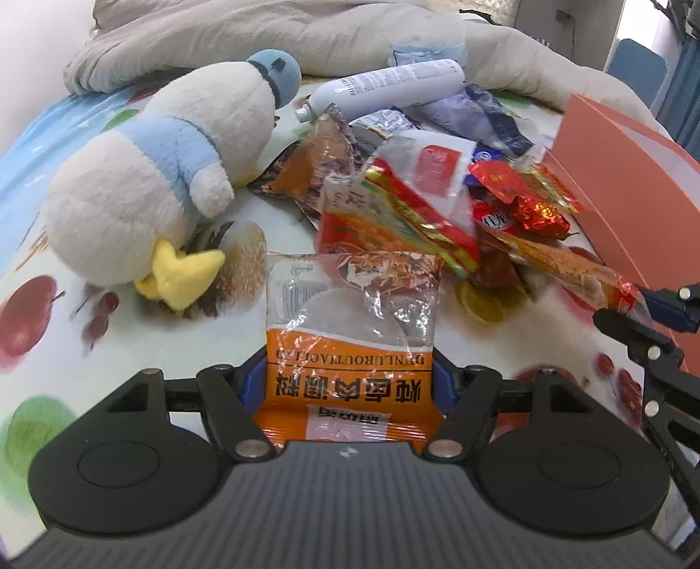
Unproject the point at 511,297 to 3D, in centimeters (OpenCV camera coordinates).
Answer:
(12.1, 1.7, 22.5)

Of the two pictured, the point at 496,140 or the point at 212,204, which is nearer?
the point at 212,204

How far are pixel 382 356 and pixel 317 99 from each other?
11.86 inches

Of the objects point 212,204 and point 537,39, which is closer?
point 212,204

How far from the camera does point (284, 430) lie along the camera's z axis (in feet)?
0.40

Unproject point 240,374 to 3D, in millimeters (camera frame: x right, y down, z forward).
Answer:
(-39, 35, 108)

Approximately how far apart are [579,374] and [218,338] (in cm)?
24.6

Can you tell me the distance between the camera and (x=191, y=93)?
0.19m

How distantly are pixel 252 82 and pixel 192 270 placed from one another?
6.14 inches

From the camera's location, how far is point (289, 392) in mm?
125

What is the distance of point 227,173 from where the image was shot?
0.23m

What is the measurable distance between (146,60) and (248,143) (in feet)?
1.46

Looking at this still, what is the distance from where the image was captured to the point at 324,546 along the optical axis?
1.42 inches

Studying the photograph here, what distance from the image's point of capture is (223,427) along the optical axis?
6.5 cm

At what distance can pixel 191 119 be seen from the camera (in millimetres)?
186

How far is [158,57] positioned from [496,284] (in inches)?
24.34

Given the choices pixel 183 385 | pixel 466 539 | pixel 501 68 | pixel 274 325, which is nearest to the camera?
pixel 466 539

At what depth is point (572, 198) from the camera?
27.0 cm

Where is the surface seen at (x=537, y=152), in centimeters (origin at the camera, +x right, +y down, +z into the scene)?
(23.4, -15.3, 34.0)

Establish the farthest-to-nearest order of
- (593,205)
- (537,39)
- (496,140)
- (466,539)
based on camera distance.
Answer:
(537,39)
(496,140)
(593,205)
(466,539)

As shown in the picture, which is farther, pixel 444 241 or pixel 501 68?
pixel 501 68

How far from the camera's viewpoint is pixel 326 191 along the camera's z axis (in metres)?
0.21

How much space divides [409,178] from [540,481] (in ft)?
0.63
